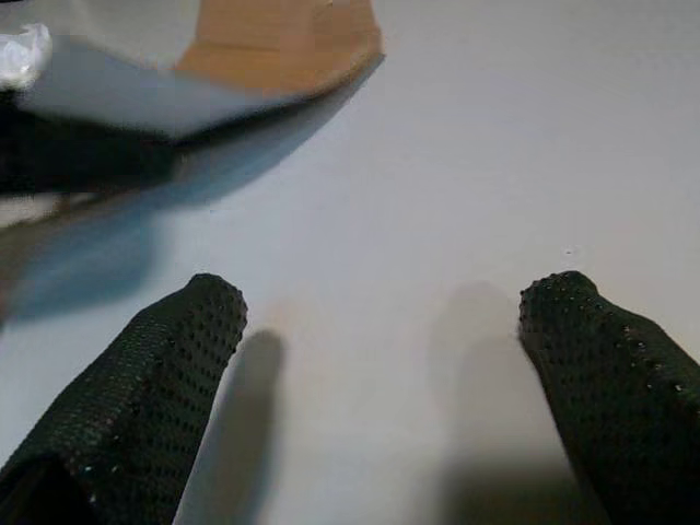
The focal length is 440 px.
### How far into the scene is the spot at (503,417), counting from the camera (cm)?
10cm

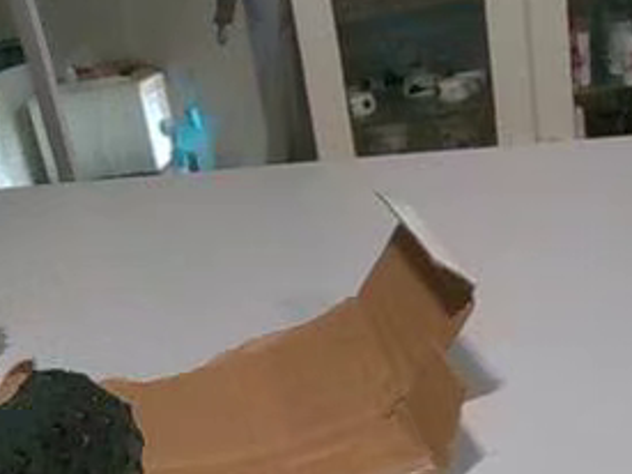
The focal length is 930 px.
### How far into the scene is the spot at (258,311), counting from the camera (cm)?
47cm

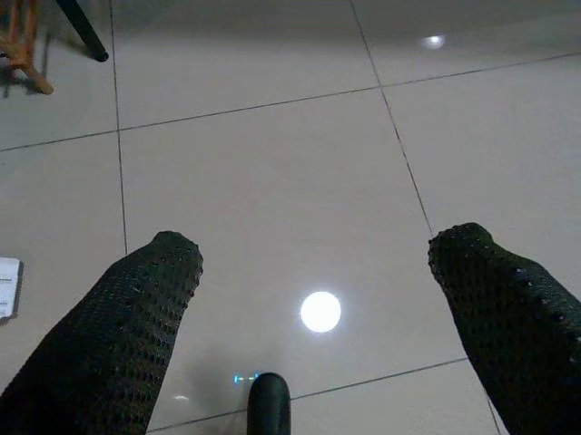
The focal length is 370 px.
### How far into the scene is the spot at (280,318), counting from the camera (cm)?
63cm

